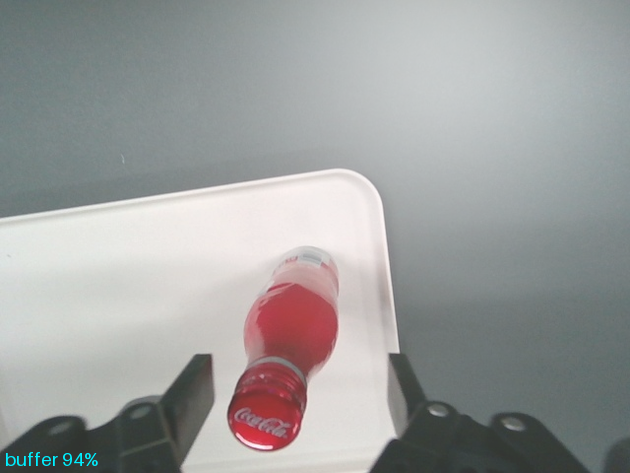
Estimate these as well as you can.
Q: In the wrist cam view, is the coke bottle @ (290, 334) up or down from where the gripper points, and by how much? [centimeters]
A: up by 0.6 cm
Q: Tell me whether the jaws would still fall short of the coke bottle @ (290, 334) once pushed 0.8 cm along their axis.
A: yep
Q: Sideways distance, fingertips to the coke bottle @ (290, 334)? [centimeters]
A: left by 0.4 cm
